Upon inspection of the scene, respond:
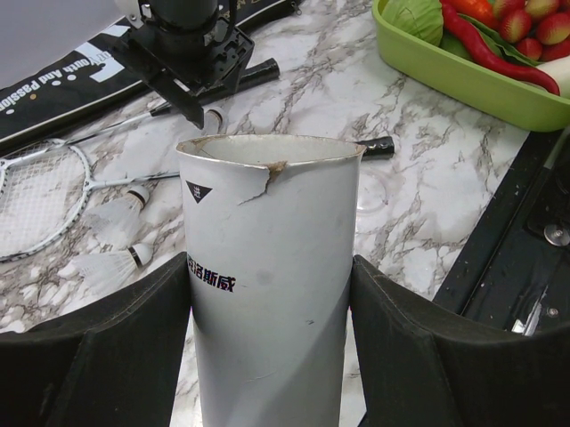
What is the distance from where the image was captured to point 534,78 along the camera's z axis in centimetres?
46.2

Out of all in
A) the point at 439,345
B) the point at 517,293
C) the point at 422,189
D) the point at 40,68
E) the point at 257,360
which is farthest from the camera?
the point at 40,68

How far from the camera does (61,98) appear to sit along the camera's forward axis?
1.711 ft

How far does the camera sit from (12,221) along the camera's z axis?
45.7 cm

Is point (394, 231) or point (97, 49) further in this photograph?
point (97, 49)

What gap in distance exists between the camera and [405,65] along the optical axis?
53.8 cm

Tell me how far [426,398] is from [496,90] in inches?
20.14

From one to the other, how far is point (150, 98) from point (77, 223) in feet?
0.754

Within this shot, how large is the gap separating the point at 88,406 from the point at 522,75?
585 millimetres

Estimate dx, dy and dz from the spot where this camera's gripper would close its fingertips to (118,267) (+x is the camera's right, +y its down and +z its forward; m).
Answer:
(-0.186, 0.038, 0.244)

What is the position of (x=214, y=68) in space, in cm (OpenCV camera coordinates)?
(-7.5, -15.2, 35.5)

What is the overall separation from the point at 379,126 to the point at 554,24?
0.261 m

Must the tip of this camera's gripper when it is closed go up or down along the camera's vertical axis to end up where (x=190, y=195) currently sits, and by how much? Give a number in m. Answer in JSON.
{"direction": "up", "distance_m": 0.026}

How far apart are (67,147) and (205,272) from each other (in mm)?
509

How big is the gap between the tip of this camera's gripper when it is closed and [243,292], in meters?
0.041

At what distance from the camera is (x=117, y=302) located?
0.300 ft

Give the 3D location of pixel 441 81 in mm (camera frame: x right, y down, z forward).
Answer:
(229, -203, 515)

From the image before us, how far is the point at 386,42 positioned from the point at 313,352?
533mm

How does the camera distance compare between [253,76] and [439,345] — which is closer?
[439,345]

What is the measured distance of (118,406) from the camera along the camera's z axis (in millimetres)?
79

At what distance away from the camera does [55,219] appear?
1.500 ft

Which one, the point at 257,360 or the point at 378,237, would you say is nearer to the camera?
the point at 257,360

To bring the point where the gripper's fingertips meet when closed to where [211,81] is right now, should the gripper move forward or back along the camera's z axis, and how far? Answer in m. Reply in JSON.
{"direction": "forward", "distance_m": 0.205}

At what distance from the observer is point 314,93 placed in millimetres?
548

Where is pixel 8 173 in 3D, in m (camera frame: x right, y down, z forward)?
(-0.395, -0.063, 0.488)

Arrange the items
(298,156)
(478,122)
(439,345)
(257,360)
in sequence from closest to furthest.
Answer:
(439,345), (257,360), (298,156), (478,122)

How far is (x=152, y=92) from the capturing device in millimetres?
559
